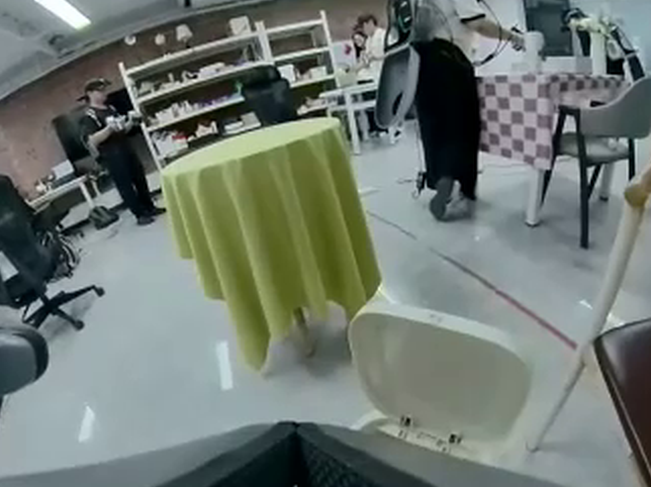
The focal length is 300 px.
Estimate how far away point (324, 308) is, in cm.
90.1
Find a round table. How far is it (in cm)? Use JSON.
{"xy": [265, 227], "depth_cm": 78.7}
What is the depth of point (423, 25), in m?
1.264
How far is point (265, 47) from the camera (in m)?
3.659
